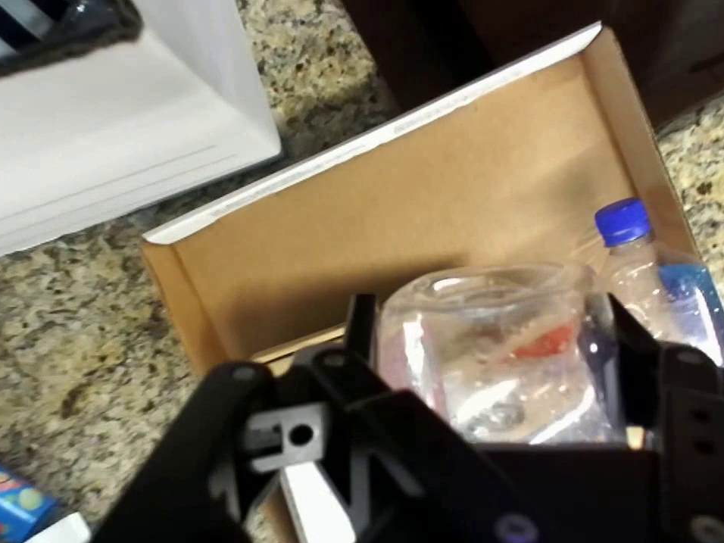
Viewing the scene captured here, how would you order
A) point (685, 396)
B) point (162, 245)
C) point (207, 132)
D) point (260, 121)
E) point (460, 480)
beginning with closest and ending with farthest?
1. point (460, 480)
2. point (685, 396)
3. point (207, 132)
4. point (260, 121)
5. point (162, 245)

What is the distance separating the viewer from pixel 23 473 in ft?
1.360

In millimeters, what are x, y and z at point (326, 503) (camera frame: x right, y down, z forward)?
(-23, 150, 359)

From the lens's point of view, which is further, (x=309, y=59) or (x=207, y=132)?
(x=309, y=59)

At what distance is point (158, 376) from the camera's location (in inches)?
15.99

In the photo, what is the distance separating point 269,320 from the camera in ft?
1.306

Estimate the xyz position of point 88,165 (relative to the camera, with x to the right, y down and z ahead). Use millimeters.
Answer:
(-112, -44, 234)

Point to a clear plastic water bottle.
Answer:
(493, 363)

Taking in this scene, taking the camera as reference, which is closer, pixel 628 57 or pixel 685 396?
pixel 685 396

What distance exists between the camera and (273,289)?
39.6 cm

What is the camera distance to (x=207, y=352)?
379 mm

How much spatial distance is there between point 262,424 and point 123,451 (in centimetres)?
35.6

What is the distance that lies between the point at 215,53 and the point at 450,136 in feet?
0.651

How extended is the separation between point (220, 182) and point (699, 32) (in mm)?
352

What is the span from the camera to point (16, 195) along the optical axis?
0.242 m

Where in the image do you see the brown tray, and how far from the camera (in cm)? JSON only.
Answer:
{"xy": [364, 220], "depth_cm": 39.0}

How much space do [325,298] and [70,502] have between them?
0.793 feet

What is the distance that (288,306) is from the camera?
0.397 metres

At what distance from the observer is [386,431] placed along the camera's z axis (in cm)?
9.2
